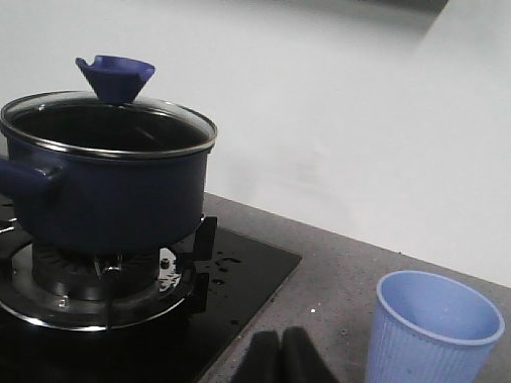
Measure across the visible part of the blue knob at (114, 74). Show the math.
Physical span: about 3.9 cm
Edges: (111, 104), (116, 57)
Span in the image = sqrt((116 - 111)^2 + (104 - 57)^2) = 47 px
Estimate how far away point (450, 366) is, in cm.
29.6
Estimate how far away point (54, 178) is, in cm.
33.7
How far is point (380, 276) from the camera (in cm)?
57.0
